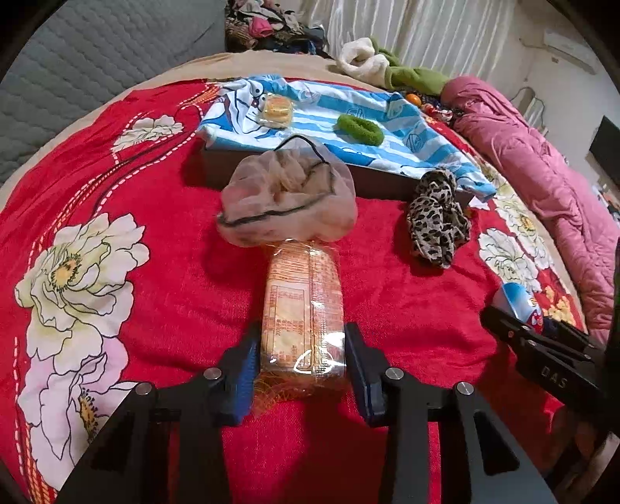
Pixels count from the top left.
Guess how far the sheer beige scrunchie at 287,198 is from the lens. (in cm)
13.5 cm
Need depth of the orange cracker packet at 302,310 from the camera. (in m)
0.108 m
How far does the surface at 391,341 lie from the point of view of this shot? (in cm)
12.7 cm
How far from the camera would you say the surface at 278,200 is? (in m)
0.135 m
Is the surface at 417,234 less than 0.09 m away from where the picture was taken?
nope
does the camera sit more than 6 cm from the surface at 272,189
yep
